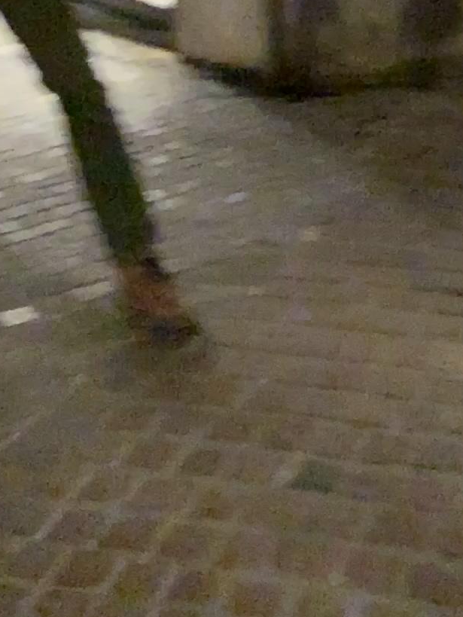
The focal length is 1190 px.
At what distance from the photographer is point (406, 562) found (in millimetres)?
1928

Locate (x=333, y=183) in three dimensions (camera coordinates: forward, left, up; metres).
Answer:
(3.36, -0.29, 0.36)

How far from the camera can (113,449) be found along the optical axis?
229 cm

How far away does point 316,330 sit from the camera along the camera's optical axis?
2611 mm

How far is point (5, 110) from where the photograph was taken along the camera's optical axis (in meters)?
4.60

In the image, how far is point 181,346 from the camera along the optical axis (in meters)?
2.61

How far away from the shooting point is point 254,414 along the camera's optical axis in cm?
234

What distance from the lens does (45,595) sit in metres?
1.93

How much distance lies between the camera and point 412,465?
215 centimetres

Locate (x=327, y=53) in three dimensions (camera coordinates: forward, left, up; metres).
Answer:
(4.11, -0.34, 0.89)

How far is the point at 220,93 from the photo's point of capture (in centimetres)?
435
